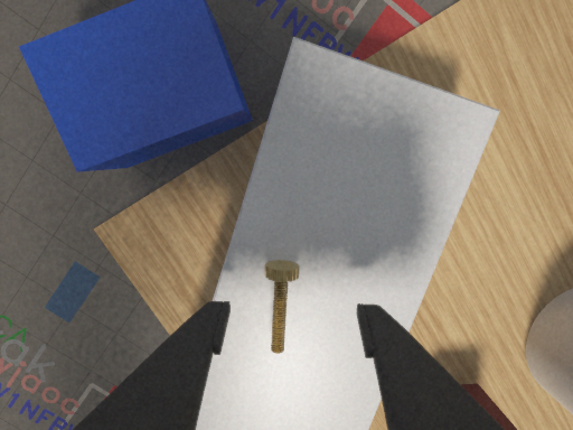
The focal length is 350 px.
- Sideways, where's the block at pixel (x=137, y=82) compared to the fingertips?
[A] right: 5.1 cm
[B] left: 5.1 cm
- B
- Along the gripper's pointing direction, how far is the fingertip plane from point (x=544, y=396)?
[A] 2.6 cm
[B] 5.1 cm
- A
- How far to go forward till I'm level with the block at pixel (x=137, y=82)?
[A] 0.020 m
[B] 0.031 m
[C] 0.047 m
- B
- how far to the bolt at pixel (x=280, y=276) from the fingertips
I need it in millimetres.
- 11 mm.
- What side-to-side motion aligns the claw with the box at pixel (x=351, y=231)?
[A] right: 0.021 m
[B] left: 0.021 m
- A
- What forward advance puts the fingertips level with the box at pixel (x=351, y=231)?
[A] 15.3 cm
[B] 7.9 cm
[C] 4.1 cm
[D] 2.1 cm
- D
